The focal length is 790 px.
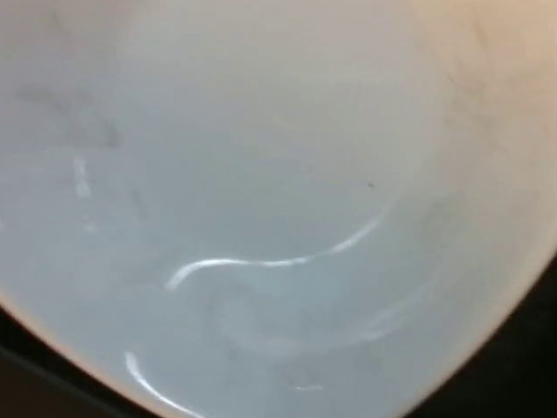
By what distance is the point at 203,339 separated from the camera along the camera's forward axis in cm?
17.6

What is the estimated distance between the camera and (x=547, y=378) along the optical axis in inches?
7.50

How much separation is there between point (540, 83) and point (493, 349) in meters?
0.07

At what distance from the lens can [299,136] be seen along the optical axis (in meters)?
0.18

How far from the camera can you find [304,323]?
181 millimetres

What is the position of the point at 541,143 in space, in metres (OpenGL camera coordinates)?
(0.056, 0.014, -0.164)

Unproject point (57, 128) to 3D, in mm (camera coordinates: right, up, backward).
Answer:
(-45, 16, -170)

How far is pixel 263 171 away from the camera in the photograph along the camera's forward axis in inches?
7.12

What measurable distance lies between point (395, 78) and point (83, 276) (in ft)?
0.26

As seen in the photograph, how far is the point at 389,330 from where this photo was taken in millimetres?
175

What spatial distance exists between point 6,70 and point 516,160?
105 millimetres

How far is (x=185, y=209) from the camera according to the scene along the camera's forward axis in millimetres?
181

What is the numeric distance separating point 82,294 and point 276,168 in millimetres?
49

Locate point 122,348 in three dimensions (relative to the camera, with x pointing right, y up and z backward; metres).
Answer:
(-0.032, -0.029, -0.168)

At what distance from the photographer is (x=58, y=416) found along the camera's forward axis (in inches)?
6.71

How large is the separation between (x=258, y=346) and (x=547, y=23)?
9.2 centimetres

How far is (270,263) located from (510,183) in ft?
0.19

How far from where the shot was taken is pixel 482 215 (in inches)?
6.81
